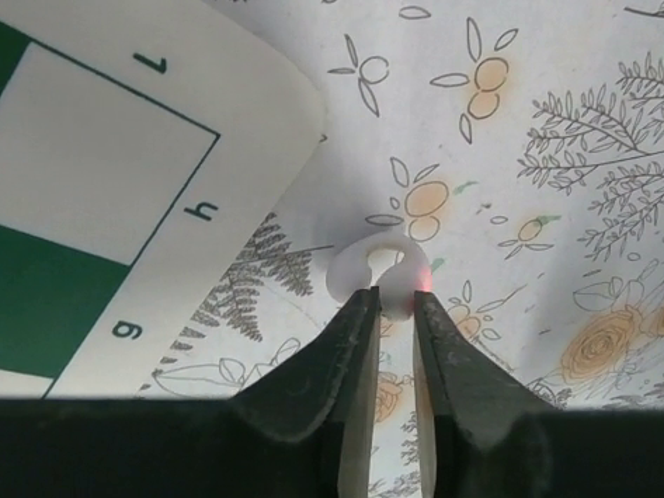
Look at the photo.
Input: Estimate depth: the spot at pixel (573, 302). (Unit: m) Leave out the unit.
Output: 0.214
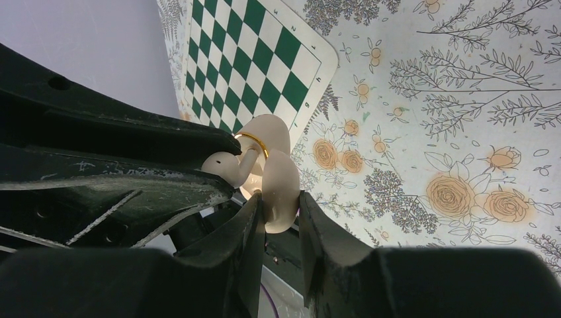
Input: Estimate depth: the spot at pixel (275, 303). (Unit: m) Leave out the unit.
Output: 0.594
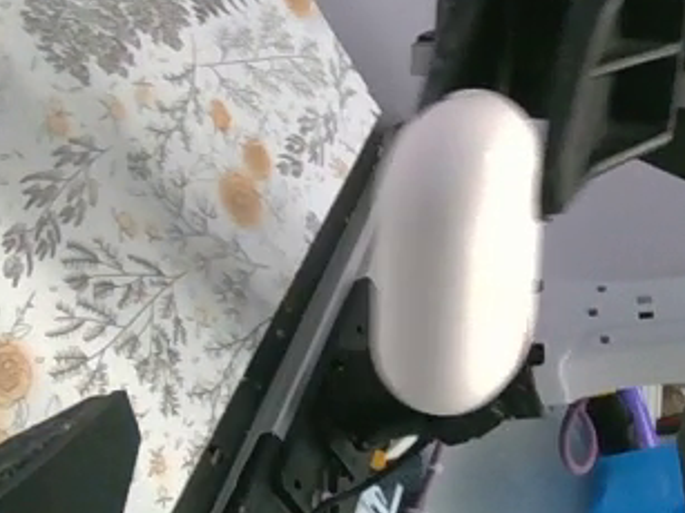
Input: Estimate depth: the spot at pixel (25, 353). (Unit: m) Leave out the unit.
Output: 0.451
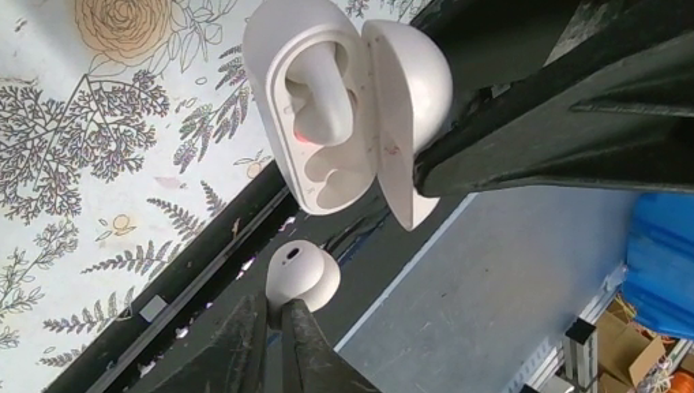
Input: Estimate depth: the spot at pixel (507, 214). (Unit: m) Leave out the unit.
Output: 0.508
